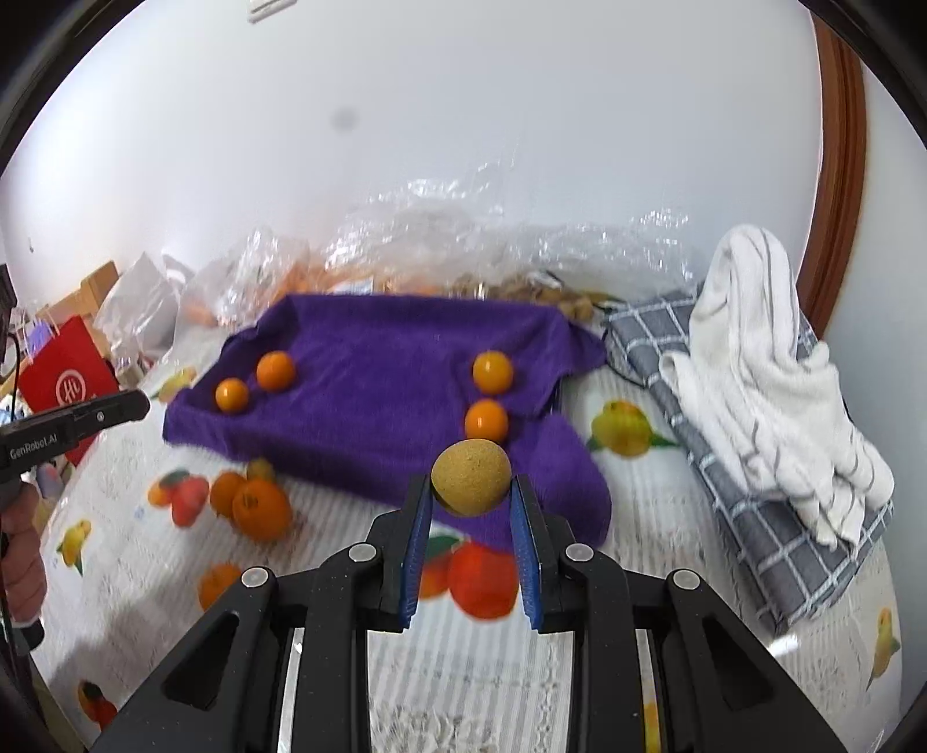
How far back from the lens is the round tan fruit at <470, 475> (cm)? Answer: 11 cm, roughly.
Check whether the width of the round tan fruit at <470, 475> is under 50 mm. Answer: yes
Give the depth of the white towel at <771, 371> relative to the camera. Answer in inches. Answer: Estimated at 7 in.
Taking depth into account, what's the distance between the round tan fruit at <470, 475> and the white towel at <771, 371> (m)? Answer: I'd say 0.22 m.
